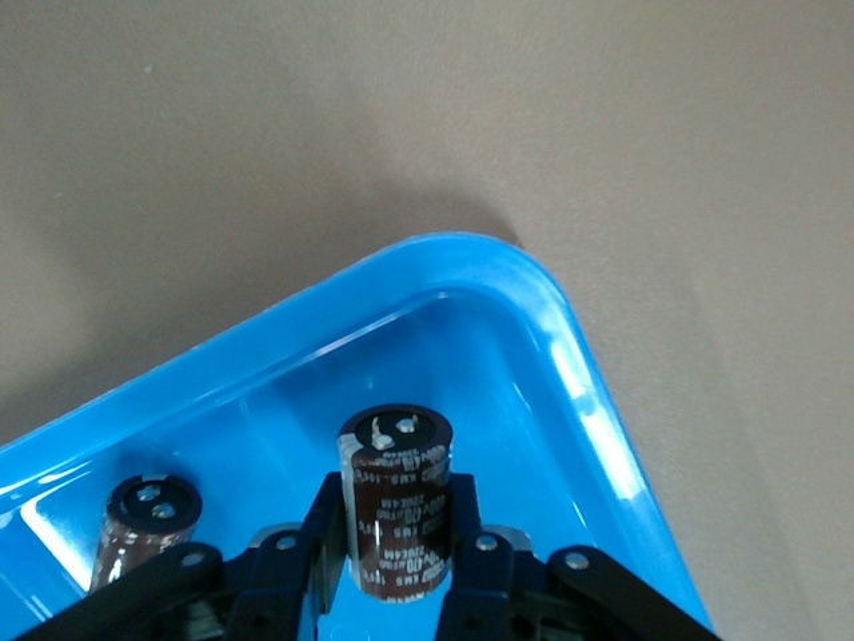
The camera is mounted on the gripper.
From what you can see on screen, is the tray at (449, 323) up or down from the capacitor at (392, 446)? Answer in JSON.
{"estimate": "up"}
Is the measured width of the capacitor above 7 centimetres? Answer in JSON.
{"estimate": false}
